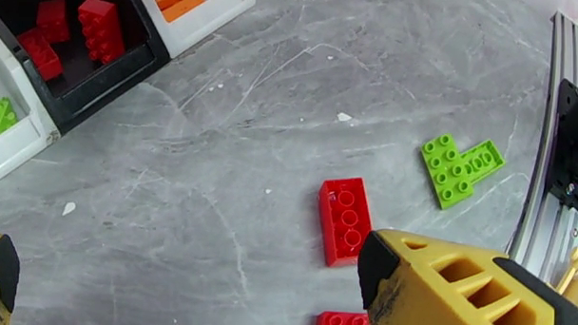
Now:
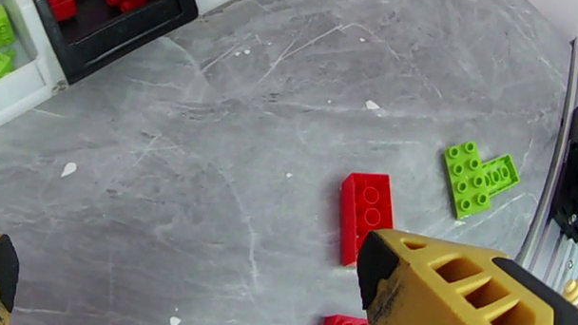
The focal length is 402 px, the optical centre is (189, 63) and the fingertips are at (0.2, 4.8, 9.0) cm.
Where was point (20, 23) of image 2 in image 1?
[12, 84]
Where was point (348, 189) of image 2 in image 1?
[324, 196]
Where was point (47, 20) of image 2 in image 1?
[34, 79]
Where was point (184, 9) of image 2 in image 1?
[157, 56]
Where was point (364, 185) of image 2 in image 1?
[339, 190]
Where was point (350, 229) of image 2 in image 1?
[329, 233]
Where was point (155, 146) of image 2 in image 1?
[143, 180]
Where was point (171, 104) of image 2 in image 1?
[154, 141]
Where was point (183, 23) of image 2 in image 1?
[157, 68]
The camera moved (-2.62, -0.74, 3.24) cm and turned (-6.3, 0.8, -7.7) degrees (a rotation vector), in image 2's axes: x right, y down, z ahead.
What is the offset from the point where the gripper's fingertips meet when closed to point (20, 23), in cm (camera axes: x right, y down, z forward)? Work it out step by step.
In image 1: (12, 84)
Lens distortion: too large to triangulate
Estimated depth ≈ 27.8 cm
Right of the camera ≈ -12.6 cm
Down from the camera ≈ -3.0 cm
From the fingertips = (right, down, depth) − fingertips = (-12.6, -3.0, 27.8) − (0.2, 4.8, 9.0) = (-12.8, -7.8, 18.8) cm
Between the fingers? no
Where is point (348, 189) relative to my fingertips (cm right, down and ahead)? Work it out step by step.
In image 1: (324, 196)
Lens distortion: too large to triangulate
Estimated depth ≈ 25.3 cm
Right of the camera ≈ 11.1 cm
Down from the camera ≈ 8.8 cm
From the fingertips = (right, down, depth) − fingertips = (11.1, 8.8, 25.3) − (0.2, 4.8, 9.0) = (10.9, 4.0, 16.3) cm
Between the fingers? no
